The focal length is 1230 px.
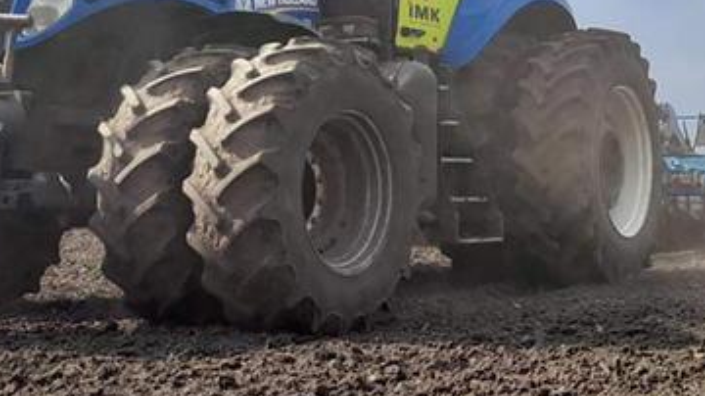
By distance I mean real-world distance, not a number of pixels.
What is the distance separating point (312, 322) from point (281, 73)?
1.01 m

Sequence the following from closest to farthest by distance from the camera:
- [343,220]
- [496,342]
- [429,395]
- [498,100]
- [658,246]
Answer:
[429,395]
[496,342]
[343,220]
[498,100]
[658,246]

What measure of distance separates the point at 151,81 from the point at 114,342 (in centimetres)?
107

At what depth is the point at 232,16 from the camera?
19.9ft

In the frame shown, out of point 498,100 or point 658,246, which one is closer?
point 498,100

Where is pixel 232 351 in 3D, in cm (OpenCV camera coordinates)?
(-44, 56, 458)

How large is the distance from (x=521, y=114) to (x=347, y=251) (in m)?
1.93

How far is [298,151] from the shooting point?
4946 millimetres

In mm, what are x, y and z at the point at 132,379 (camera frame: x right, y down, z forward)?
(-732, 602, 4153)

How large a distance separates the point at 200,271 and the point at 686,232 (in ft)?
24.8

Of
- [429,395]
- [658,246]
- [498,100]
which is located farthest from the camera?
[658,246]

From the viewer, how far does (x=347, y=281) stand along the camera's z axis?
526cm

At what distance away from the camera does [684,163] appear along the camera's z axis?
12.3 meters

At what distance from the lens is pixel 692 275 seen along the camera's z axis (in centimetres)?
787

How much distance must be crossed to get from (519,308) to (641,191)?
8.33 ft

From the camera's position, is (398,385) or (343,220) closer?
(398,385)

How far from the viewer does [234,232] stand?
15.5 feet

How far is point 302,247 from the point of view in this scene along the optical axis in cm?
495

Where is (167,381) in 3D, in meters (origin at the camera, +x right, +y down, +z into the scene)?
(-0.61, 0.60, 4.09)

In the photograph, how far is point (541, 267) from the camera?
7333 mm

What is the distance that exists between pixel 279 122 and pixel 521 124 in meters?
2.52

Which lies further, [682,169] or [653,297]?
[682,169]

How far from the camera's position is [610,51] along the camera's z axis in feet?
25.4
